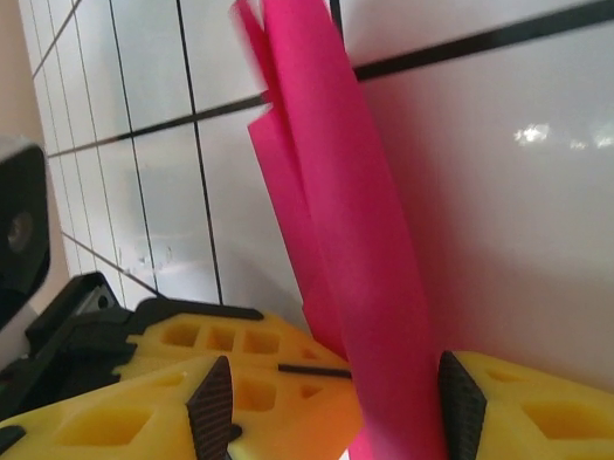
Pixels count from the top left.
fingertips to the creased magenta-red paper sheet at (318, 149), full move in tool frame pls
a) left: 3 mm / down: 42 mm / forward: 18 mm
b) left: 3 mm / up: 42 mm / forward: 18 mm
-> b
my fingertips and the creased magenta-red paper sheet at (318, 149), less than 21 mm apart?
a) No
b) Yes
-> a
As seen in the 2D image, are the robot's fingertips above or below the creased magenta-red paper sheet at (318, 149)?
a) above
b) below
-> b
